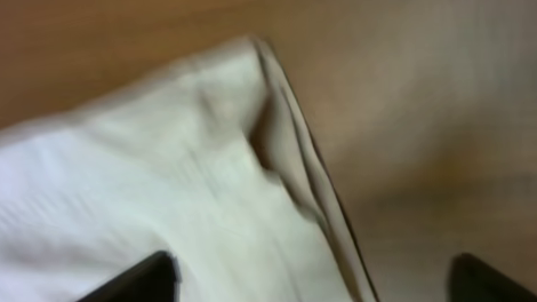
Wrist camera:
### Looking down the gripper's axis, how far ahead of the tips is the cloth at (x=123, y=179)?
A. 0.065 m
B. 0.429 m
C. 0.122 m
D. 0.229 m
C

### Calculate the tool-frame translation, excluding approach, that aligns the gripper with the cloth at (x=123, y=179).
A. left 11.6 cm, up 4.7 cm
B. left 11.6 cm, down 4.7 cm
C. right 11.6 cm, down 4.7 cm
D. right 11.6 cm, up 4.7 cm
B

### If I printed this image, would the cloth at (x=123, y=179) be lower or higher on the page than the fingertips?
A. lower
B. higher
B

